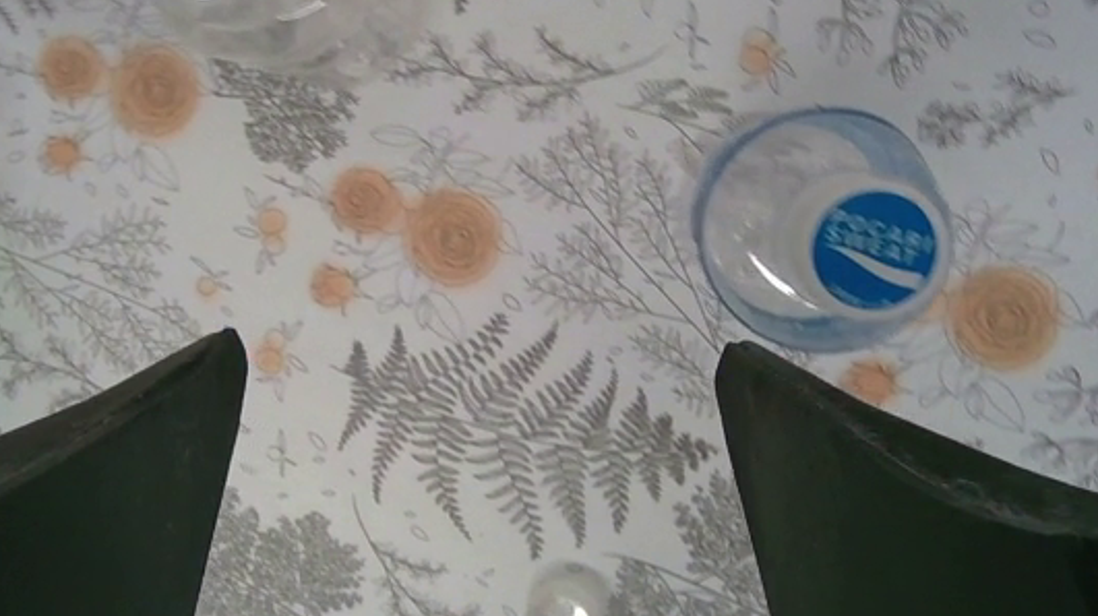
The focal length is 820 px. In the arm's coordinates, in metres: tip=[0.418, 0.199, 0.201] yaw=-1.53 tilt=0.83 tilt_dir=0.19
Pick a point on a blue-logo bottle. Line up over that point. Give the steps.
Blue-logo bottle: at (824, 253)
Where the gripper would land: (561, 275)
Error right in the image ≈ 0.066 m
Error up in the image ≈ 0.017 m
Image right, in the arm's axes = (cos(yaw), sin(yaw)) = (cos(-1.53), sin(-1.53)) = (0.041, -0.999)
Image up, in the arm's axes = (-sin(yaw), cos(yaw)) = (0.999, 0.041)
Move = error right * image right + error up * image up = 0.066 * (0.041, -0.999) + 0.017 * (0.999, 0.041) = (0.020, -0.065) m
Goal = tip + move = (0.418, 0.199) + (0.020, -0.065) = (0.438, 0.134) m
Length of the move = sqrt(0.020^2 + (-0.065)^2) = 0.068 m
Already lined up (within 0.02 m)? 0.068 >= 0.02, so no
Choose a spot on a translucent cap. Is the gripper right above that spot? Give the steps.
Translucent cap: at (565, 608)
Where the gripper would land: (561, 275)
Error right in the image ≈ 0.003 m
Error up in the image ≈ -0.143 m
Image right, in the arm's axes = (cos(yaw), sin(yaw)) = (cos(-1.53), sin(-1.53)) = (0.041, -0.999)
Image up, in the arm's axes = (-sin(yaw), cos(yaw)) = (0.999, 0.041)
Move = error right * image right + error up * image up = 0.003 * (0.041, -0.999) + (-0.143) * (0.999, 0.041) = (-0.143, -0.009) m
Goal = tip + move = (0.418, 0.199) + (-0.143, -0.009) = (0.275, 0.190) m
Length of the move = sqrt((-0.143)^2 + (-0.009)^2) = 0.143 m
Lined up (within 0.02 m)? 0.143 >= 0.02, so no
